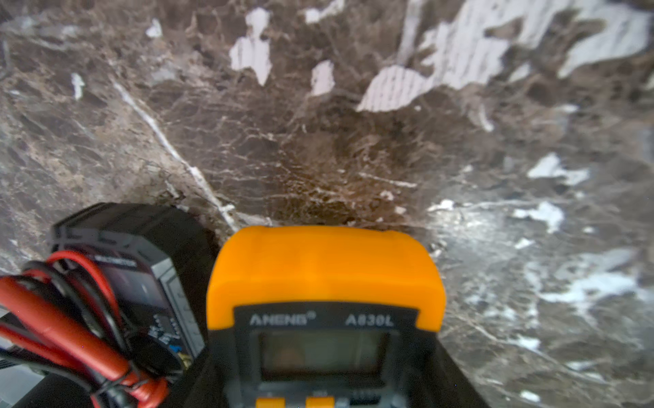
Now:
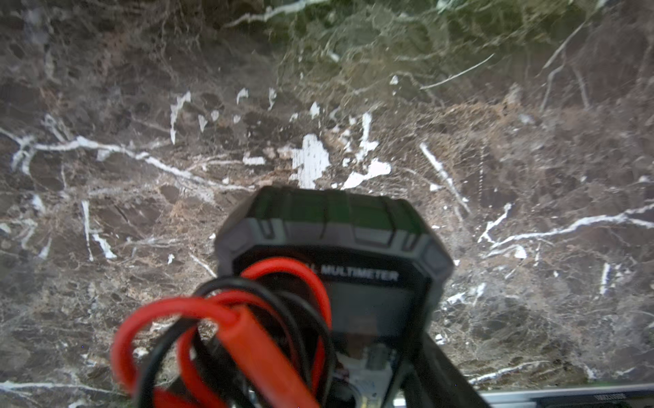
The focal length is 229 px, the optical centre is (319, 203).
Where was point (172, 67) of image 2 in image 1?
out of view
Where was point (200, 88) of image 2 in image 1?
out of view
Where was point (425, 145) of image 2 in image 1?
out of view
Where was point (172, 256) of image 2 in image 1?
[81, 76]
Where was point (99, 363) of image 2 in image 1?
[37, 257]
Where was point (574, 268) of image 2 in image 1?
out of view
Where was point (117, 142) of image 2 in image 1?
out of view
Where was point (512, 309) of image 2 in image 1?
out of view
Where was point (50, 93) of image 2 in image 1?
out of view
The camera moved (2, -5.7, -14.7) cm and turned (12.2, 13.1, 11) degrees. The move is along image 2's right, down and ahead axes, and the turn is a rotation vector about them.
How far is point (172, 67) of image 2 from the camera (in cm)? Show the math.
In image 1: out of view, so can't triangulate
Estimated depth: about 18.1 cm
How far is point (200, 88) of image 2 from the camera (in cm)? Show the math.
In image 1: out of view, so can't triangulate
Estimated depth: about 18.6 cm
